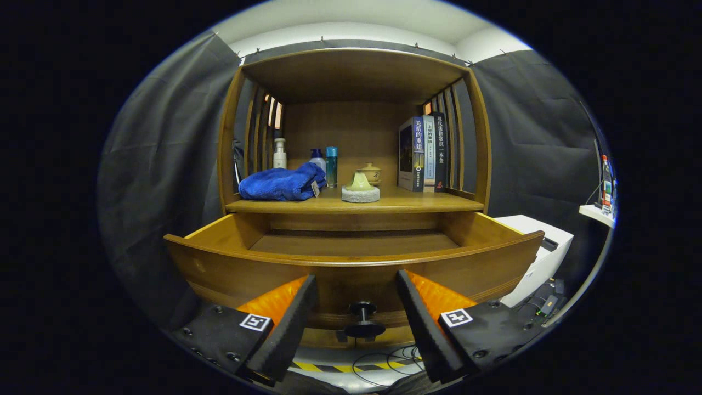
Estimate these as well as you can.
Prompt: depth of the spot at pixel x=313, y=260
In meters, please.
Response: I'd estimate 0.144 m.

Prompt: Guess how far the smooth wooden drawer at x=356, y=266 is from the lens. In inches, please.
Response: Maybe 5.6 in.

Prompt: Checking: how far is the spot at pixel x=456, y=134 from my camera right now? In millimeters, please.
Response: 419 mm or so.

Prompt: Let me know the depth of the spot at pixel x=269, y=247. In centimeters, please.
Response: About 37.8 cm.

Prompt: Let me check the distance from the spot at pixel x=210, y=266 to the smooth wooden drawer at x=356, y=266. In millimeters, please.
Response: I'd say 168 mm.

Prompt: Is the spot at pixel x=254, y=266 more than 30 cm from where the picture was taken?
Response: No.

